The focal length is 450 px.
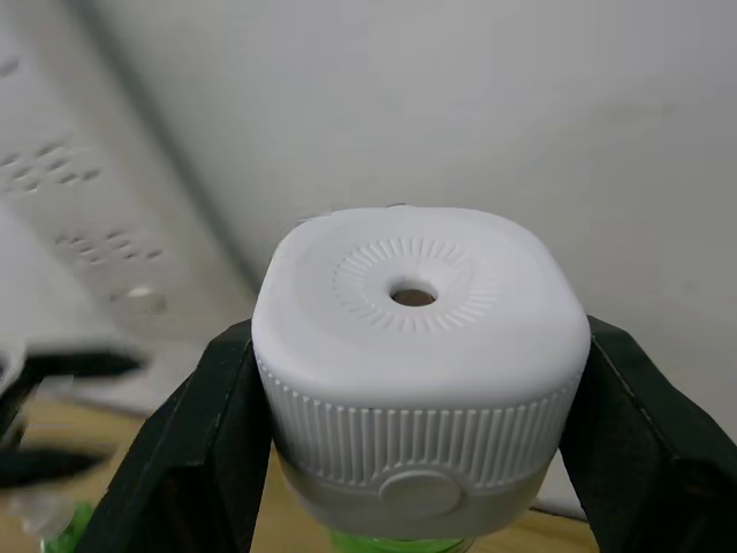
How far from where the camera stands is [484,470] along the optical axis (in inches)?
2.67

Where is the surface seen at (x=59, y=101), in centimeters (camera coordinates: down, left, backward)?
(-6.5, 11.7, -16.7)

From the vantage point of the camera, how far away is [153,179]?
0.180 m

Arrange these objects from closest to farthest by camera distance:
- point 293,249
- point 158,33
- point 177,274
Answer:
point 293,249
point 158,33
point 177,274

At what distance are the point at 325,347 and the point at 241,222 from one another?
162mm

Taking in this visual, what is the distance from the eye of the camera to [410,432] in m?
0.063

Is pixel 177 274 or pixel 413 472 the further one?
pixel 177 274

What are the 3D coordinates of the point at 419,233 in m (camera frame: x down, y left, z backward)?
(-0.009, -0.010, -0.095)

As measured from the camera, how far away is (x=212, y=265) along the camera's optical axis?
208 mm

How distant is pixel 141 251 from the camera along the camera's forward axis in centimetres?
21.8

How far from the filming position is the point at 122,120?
0.164 m

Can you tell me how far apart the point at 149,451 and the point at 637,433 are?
0.216 ft

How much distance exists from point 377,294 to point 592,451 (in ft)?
0.141

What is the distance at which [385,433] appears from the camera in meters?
0.063

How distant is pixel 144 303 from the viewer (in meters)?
0.251

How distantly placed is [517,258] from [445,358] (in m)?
0.031

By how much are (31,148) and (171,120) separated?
65mm

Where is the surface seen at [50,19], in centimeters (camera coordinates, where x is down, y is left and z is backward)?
(-8.3, 10.4, -14.5)

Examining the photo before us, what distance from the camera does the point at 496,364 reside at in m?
0.063

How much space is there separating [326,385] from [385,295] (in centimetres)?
2.2

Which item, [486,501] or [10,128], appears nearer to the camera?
[486,501]

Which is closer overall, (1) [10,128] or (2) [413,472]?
(2) [413,472]

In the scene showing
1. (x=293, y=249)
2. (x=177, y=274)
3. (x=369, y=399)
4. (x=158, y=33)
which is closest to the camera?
(x=369, y=399)
